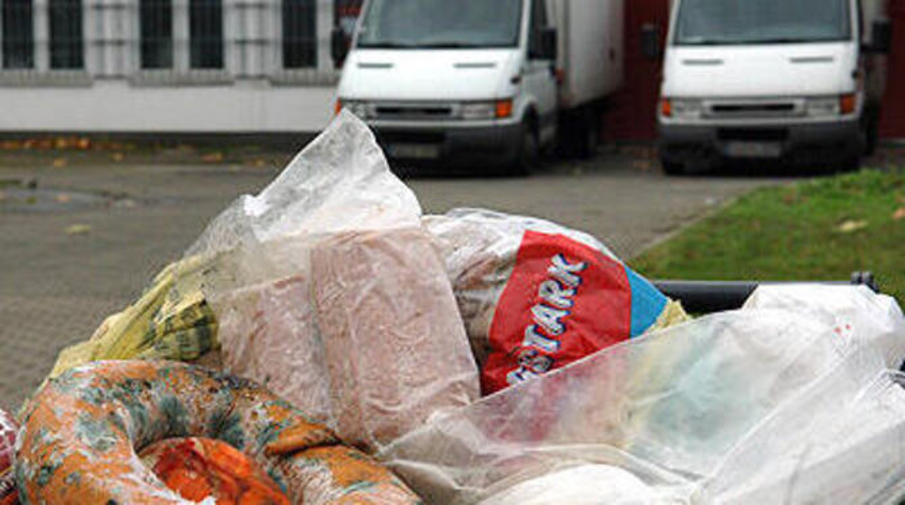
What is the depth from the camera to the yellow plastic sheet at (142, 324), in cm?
369.3
